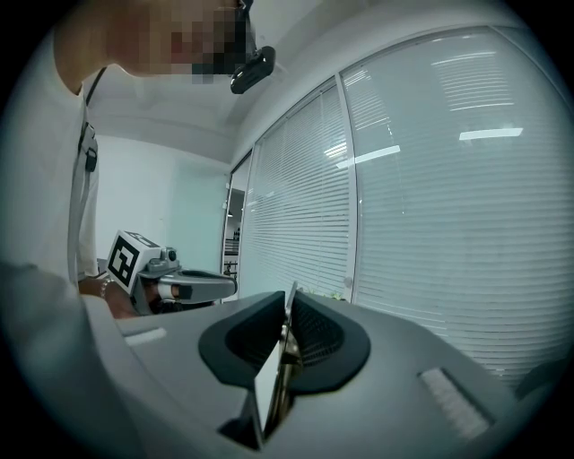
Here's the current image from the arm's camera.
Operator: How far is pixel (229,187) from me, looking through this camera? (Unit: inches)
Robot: Close to 84.4 inches.
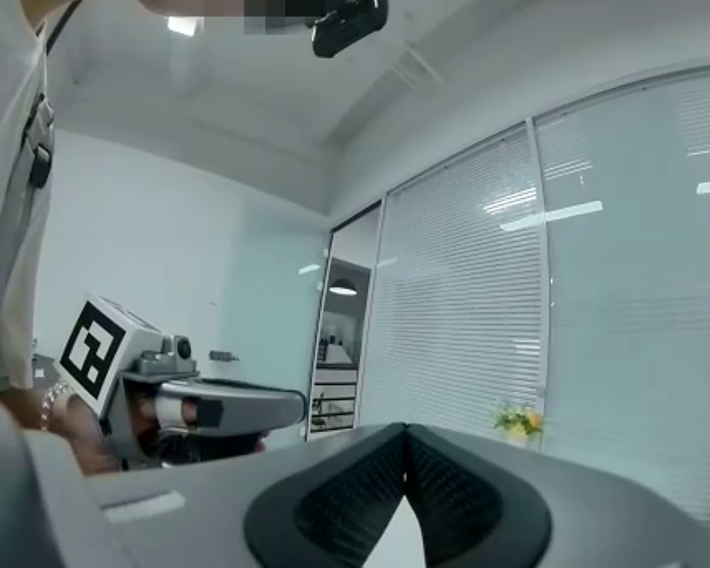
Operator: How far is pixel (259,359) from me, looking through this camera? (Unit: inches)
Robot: Close to 83.6 inches.
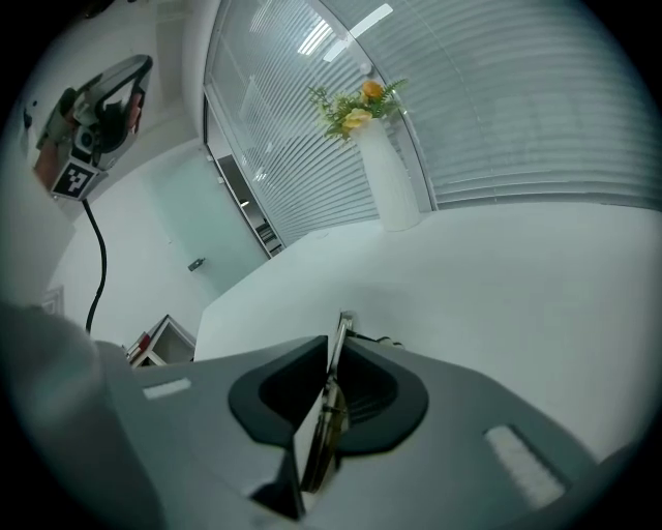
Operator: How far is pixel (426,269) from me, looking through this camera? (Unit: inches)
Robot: Close to 8.2 inches.
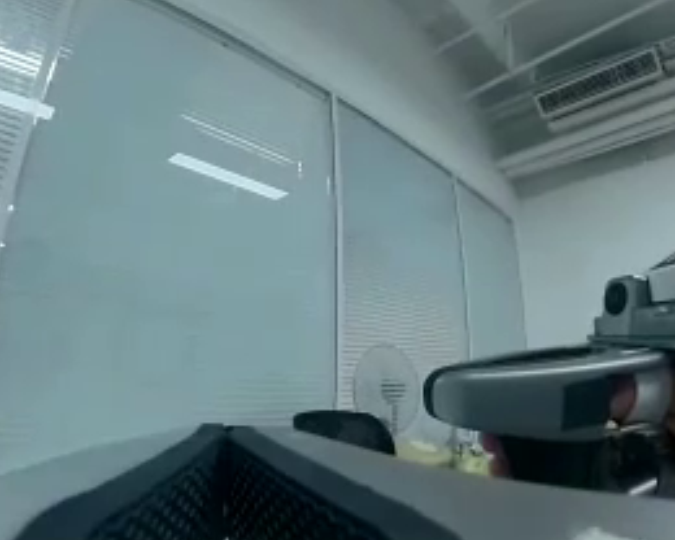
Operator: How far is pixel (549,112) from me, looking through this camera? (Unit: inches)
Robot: Close to 103.2 inches.
